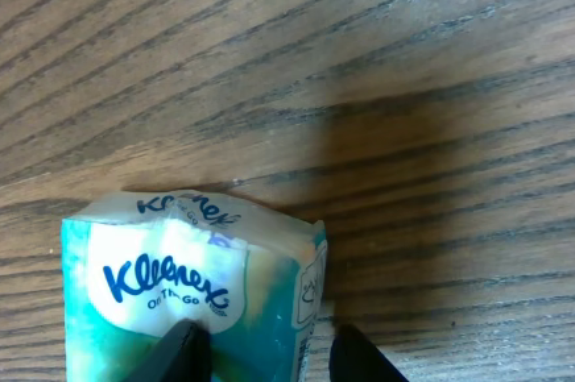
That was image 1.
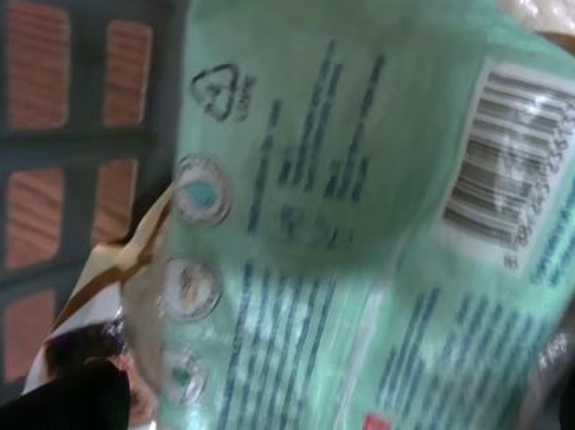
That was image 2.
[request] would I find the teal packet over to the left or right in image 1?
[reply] Left
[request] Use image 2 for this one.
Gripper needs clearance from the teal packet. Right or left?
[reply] Left
